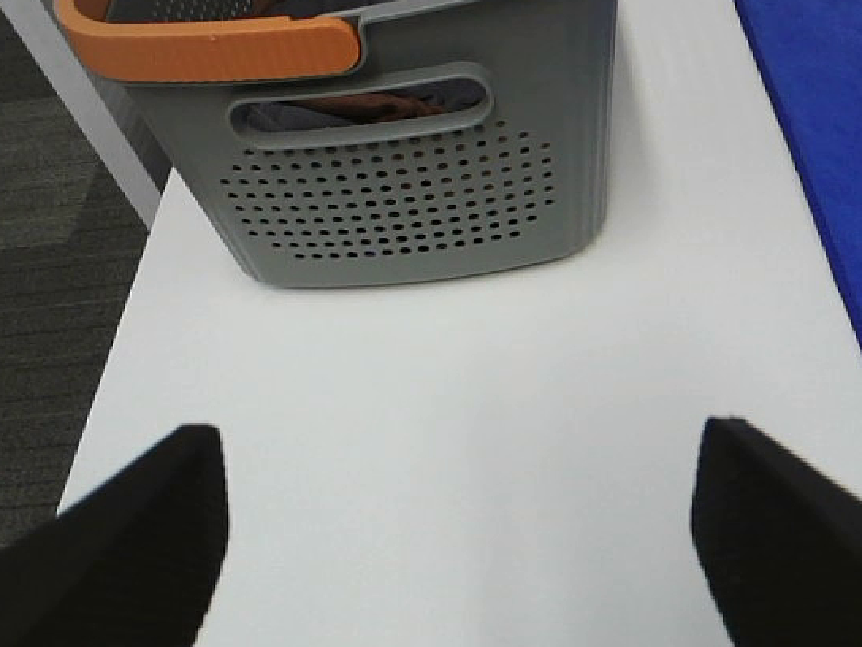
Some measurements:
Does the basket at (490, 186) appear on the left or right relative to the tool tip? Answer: right
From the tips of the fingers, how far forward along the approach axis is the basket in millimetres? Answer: 292 millimeters
